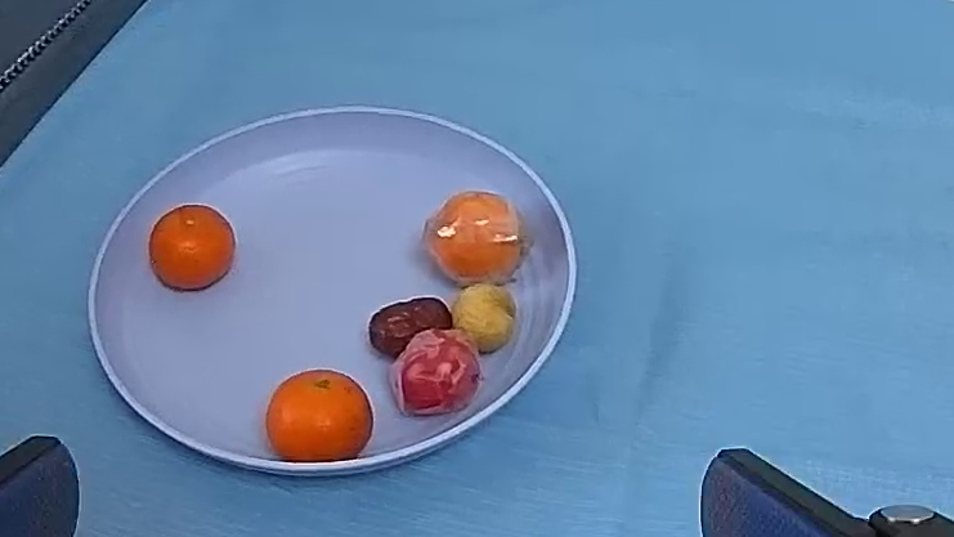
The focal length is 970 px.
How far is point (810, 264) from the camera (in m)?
0.400
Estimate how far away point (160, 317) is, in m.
0.402
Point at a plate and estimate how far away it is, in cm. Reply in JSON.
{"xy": [323, 196], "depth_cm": 44.8}
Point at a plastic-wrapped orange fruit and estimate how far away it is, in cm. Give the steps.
Position in the image: (474, 237)
Edge pixels: (423, 240), (524, 233)
Apparent size = sqrt((524 - 423)^2 + (240 - 233)^2) = 101 px
True size ≈ 4.2 cm
Depth = focal length * true size / apparent size = 970 * 4.2 / 101 = 40.3 cm
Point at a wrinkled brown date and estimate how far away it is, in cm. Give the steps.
Position in the image: (395, 325)
Edge pixels: (371, 342), (444, 303)
Apparent size = sqrt((444 - 371)^2 + (342 - 303)^2) = 83 px
True size ≈ 3.2 cm
Depth = focal length * true size / apparent size = 970 * 3.2 / 83 = 37.4 cm
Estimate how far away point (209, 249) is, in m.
0.406
